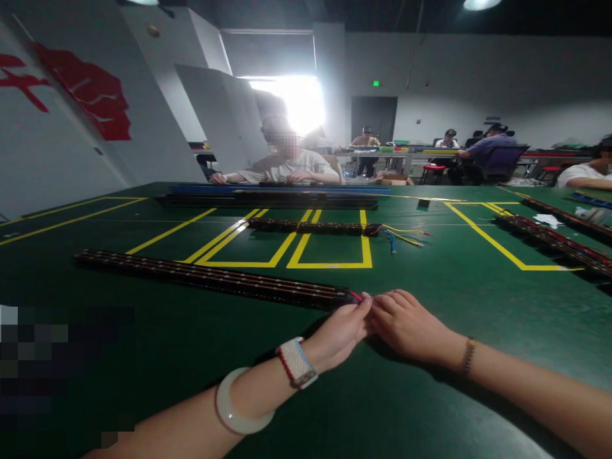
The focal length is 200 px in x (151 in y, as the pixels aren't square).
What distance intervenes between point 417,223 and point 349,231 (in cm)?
25.4

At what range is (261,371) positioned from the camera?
0.823ft

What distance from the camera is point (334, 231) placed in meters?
0.618

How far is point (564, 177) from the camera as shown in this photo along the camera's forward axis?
1007 mm

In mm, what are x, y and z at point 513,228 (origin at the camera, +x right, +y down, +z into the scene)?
(658, -7, 497)

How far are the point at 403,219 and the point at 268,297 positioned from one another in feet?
1.760

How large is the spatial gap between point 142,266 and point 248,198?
448 millimetres

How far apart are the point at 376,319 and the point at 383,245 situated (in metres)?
0.286

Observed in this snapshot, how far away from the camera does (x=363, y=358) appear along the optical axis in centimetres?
28.0

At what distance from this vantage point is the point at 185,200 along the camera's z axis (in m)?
0.886

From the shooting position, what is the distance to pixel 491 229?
54.0 cm

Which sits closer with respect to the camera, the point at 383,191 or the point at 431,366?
the point at 431,366

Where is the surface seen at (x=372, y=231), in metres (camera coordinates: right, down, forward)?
(0.200, 0.008, 0.572)

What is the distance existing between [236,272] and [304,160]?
41.44 inches

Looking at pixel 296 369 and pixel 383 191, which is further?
pixel 383 191

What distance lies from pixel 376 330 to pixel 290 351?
4.87 inches

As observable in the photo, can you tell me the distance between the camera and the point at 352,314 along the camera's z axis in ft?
0.937

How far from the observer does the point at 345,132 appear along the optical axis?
15.976 ft

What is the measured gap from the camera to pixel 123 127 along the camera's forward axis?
1.490 meters

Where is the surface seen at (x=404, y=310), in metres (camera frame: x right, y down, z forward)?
(0.144, 0.158, 0.267)
